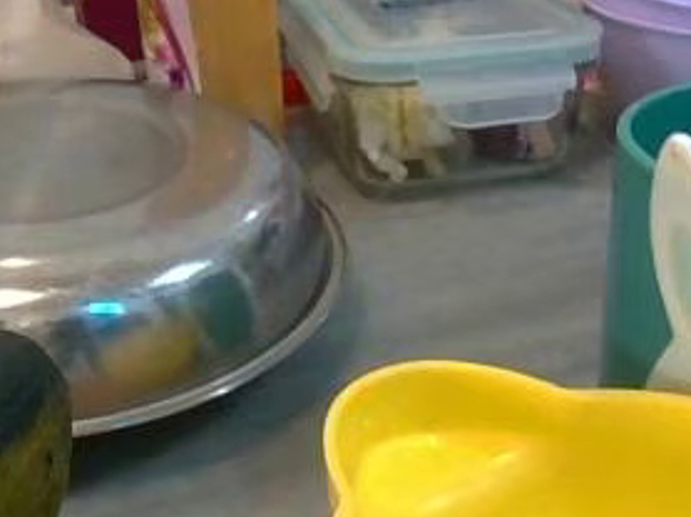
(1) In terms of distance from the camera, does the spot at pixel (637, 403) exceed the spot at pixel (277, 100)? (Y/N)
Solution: N
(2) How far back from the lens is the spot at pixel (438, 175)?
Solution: 39.1 cm
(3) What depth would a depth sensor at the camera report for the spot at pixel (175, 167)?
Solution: 28.1 cm
